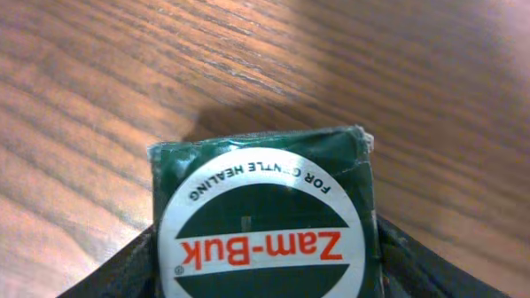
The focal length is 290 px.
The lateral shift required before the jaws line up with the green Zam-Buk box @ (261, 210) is 0.1 cm right.
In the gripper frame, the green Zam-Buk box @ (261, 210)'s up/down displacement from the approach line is 2.4 cm up.
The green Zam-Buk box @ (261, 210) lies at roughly 7.3 cm from the camera.
